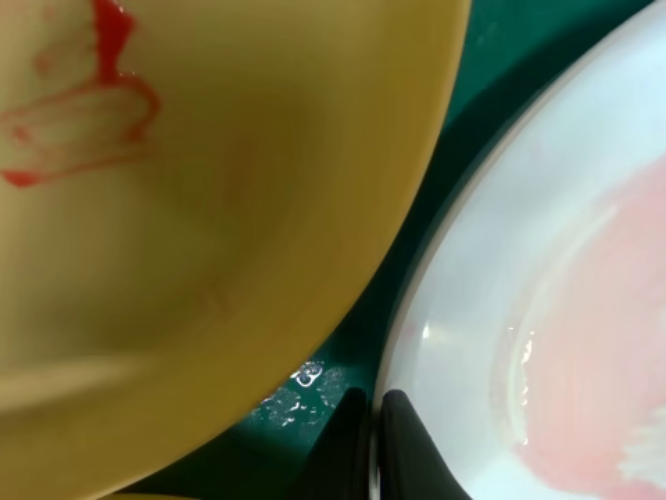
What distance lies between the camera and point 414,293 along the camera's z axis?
104 mm

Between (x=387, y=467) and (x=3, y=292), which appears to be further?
(x=3, y=292)

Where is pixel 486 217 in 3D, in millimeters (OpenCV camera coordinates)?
(35, -7, 99)

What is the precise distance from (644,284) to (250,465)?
4.39 inches

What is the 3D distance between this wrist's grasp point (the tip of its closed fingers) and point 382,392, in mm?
13

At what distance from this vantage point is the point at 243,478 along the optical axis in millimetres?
118

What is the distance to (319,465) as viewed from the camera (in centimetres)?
6.3

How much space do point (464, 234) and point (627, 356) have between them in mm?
63

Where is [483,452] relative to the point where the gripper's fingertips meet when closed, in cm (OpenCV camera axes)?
(3.2, 2.0, 2.2)

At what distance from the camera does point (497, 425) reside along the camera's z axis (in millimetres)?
115

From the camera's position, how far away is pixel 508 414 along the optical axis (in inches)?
4.53

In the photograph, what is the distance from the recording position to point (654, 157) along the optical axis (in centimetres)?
9.8

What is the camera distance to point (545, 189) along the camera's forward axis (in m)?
0.097

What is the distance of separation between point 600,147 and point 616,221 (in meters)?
0.019

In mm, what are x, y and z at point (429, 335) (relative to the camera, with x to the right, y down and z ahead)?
(23, 20, 106)

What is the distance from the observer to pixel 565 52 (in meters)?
0.091

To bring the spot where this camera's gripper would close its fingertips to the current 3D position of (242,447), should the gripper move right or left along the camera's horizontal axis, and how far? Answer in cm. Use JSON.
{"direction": "left", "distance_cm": 3.0}

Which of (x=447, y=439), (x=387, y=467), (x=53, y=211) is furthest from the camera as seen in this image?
(x=447, y=439)

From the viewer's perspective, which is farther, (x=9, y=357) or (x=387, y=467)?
(x=9, y=357)

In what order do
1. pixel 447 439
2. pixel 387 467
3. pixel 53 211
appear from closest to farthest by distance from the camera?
pixel 387 467 < pixel 53 211 < pixel 447 439

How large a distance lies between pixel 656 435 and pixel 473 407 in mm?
66

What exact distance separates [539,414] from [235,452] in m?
0.080

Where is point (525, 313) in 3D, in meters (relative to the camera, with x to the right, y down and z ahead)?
(0.047, 0.015, 0.106)

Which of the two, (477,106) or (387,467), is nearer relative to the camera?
(387,467)

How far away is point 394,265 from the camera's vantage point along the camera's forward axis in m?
0.104

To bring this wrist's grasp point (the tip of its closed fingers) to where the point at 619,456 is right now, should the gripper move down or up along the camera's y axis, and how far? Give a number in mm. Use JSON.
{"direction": "down", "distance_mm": 28}

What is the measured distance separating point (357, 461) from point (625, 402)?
0.097 meters
